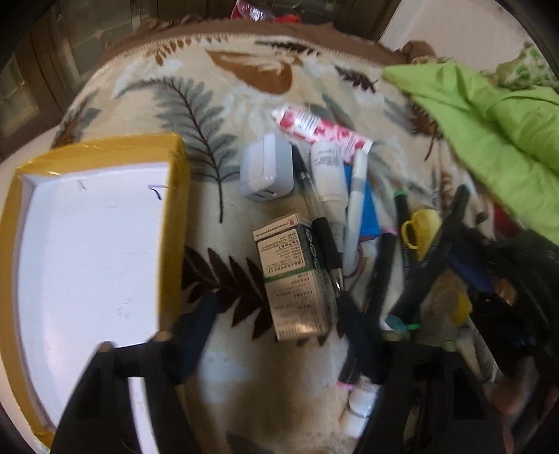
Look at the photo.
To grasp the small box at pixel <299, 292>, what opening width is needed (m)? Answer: 0.037
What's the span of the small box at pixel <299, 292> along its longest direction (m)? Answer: 0.074
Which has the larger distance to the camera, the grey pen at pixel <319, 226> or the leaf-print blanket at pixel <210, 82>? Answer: leaf-print blanket
